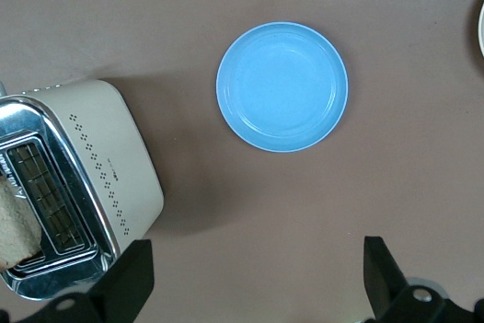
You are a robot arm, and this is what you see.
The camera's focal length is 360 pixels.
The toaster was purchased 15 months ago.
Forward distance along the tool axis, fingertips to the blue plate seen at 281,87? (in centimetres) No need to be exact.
Close to 40 cm.
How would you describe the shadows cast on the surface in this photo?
The shadows are soft and diffuse, without sharp edges.
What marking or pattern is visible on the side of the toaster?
The pale side of the toaster has rows of small dark perforations.
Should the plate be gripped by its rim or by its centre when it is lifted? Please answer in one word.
Rim
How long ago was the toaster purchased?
15 months ago
